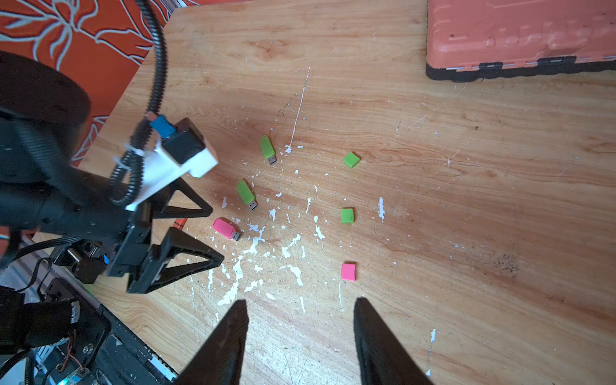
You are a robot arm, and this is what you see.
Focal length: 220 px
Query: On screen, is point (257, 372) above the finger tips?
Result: Nope
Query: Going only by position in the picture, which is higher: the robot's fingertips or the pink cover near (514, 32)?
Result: The pink cover near (514, 32)
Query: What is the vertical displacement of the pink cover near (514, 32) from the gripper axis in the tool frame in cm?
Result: Up: 12.7 centimetres
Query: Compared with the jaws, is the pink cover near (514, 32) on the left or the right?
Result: Right
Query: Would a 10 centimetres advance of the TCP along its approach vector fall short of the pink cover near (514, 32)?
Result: Yep
